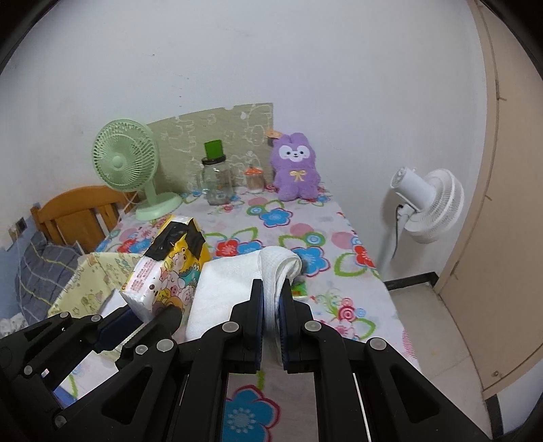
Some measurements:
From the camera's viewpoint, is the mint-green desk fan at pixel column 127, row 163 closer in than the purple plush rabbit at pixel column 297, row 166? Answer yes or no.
yes

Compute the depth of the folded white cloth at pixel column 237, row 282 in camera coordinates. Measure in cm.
Its depth is about 12.9 cm.

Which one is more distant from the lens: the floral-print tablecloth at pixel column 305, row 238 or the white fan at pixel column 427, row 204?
That would be the white fan.

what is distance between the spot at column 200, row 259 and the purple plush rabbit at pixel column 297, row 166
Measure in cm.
That's roughly 48.3 cm.

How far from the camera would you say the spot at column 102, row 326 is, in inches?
Roughly 3.2 in.

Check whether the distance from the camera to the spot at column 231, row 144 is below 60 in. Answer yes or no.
yes

